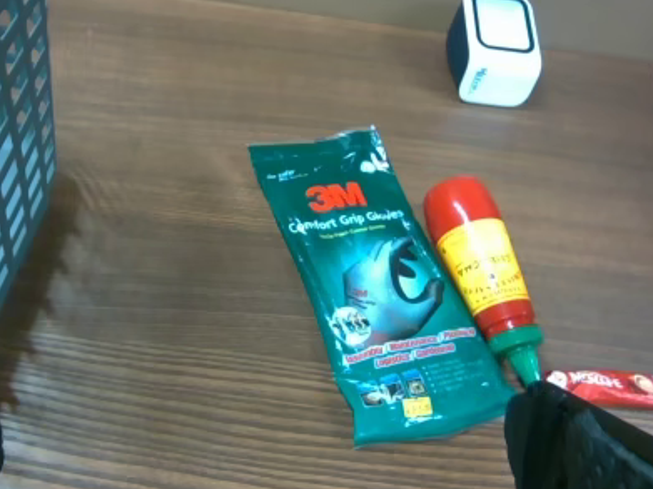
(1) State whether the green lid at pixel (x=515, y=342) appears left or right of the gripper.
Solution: right
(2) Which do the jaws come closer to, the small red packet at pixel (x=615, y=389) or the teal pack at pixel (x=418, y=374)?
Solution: the teal pack
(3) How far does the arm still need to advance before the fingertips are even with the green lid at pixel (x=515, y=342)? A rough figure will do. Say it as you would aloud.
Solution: two hundred fifty-seven millimetres
